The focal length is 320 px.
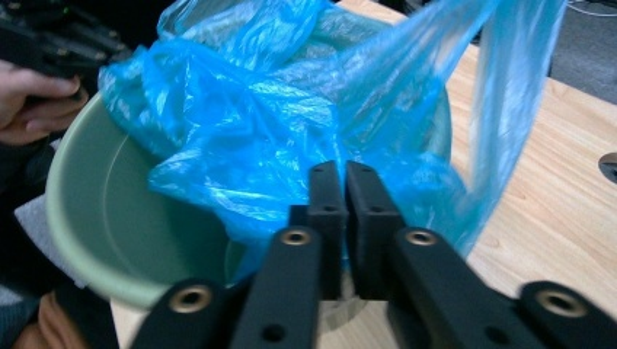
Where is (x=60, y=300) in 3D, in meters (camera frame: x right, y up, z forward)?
(-0.283, -0.145, 0.359)

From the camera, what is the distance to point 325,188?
3.56 inches

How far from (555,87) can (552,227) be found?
216 millimetres

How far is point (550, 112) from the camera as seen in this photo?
1.273 feet

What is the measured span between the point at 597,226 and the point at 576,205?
0.024 metres

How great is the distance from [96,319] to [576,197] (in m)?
0.521

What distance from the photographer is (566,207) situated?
1.024ft

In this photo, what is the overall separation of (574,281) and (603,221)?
74 mm

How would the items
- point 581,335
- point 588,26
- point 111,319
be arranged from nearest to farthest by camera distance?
point 581,335, point 111,319, point 588,26

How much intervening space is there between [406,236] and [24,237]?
0.555 metres

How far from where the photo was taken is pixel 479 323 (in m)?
0.047

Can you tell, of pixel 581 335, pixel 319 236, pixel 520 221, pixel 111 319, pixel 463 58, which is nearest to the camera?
pixel 581 335

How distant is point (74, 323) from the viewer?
337 millimetres

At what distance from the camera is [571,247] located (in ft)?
0.946

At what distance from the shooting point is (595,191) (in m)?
0.318

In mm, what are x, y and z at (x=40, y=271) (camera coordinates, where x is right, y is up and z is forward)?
(-401, -146, 470)

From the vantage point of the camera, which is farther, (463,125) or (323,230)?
(463,125)

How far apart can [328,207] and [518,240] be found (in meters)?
0.300

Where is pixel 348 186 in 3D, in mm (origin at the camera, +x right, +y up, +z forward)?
(12, -4, 96)

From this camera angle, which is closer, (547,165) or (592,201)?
(592,201)

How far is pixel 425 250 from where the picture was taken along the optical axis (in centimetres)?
6.5

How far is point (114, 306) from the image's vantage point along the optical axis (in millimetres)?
325

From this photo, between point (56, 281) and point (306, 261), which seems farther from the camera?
point (56, 281)
